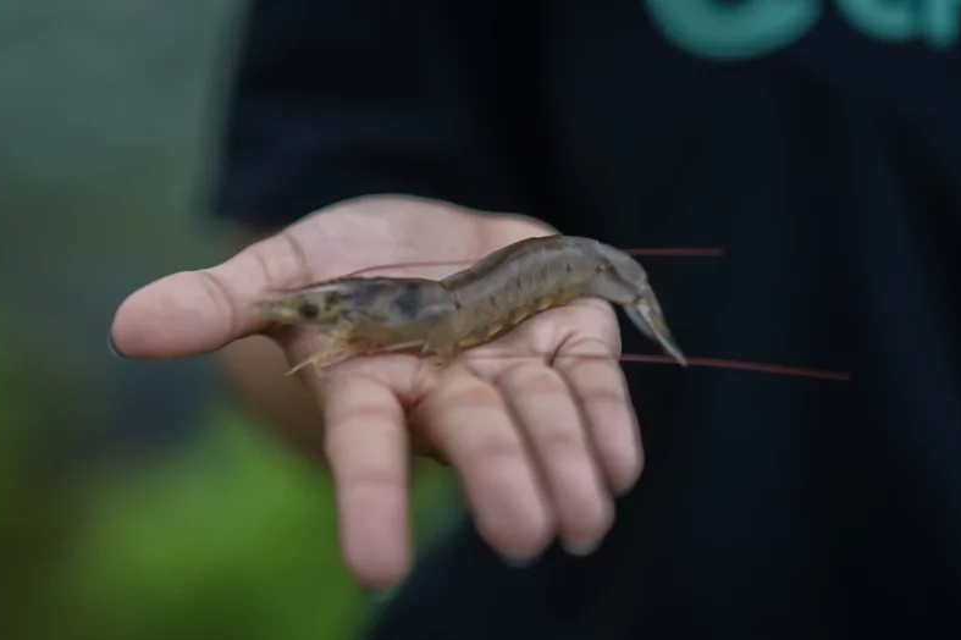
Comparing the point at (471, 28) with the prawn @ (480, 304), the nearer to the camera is the prawn @ (480, 304).
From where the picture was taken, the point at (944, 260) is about 39.9 centimetres away.
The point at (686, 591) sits 41.2 centimetres from the camera.
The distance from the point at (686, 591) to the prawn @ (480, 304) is 14.9 centimetres.
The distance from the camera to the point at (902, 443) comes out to 39.5 centimetres.
